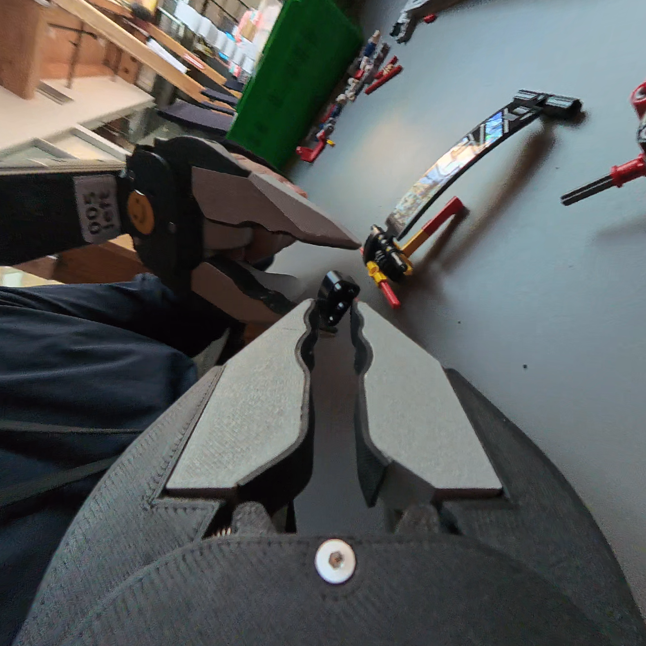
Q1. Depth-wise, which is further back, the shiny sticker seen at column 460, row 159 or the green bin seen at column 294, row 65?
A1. green bin

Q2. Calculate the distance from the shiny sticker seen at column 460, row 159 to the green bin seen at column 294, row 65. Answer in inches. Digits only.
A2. 17.2

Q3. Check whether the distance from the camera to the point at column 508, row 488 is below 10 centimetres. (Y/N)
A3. Y

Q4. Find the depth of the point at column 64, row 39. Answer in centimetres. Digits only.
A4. 484.9

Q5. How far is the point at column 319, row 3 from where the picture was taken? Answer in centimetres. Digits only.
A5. 43.2

